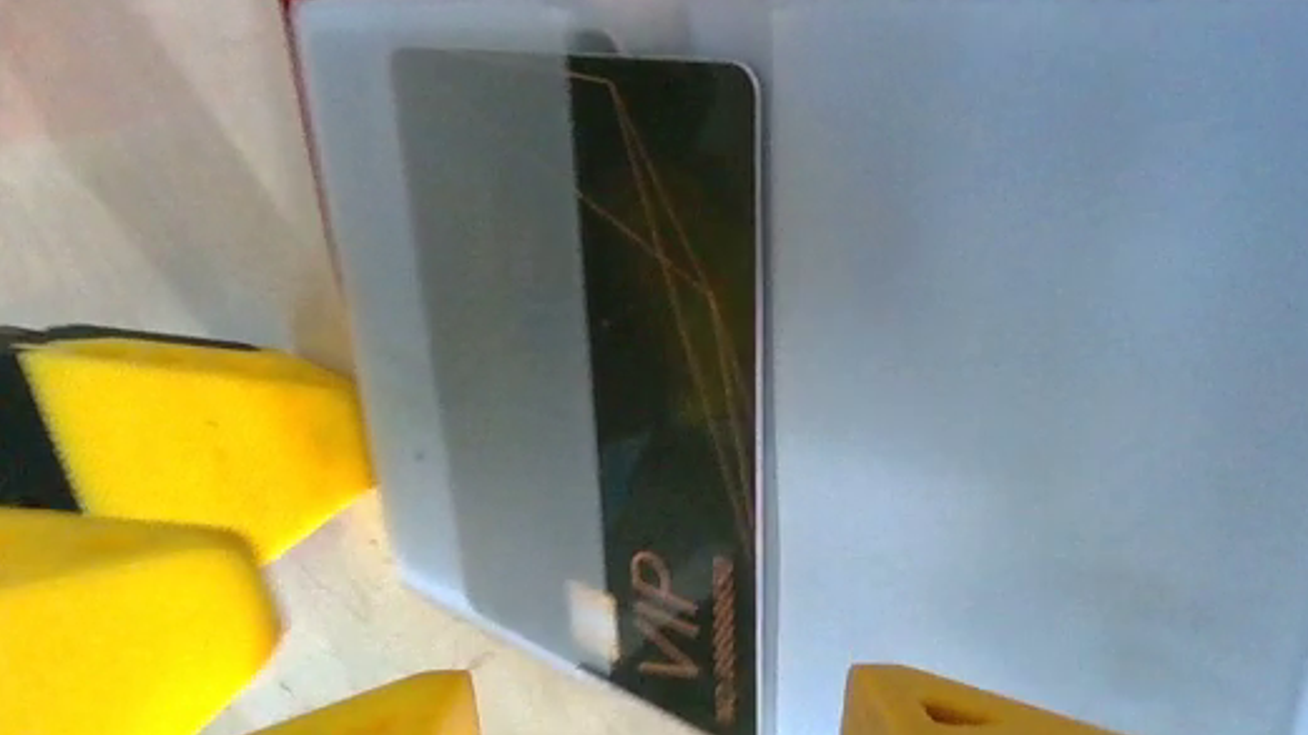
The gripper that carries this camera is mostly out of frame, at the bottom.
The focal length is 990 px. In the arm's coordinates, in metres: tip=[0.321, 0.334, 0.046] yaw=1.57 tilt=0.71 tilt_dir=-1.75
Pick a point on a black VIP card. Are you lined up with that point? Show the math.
Black VIP card: pixel (666, 377)
Where the gripper would land if it went straight down: (794, 609)
Error right in the image ≈ -0.016 m
Error up in the image ≈ 0.024 m
Image right, in the arm's axes = (cos(yaw), sin(yaw)) = (cos(1.57), sin(1.57)) = (0.001, 1.000)
Image up, in the arm's axes = (-sin(yaw), cos(yaw)) = (-1.000, 0.001)
Move = error right × image right + error up × image up = -0.016 × (0.001, 1.000) + 0.024 × (-1.000, 0.001) = (-0.024, -0.016) m
Target = tip + move = (0.321, 0.334) + (-0.024, -0.016) = (0.297, 0.318) m
Length of the move = √((-0.024)² + (-0.016)²) = 0.029 m
Lined up (within 0.02 m)? 0.029 ≥ 0.02, so no
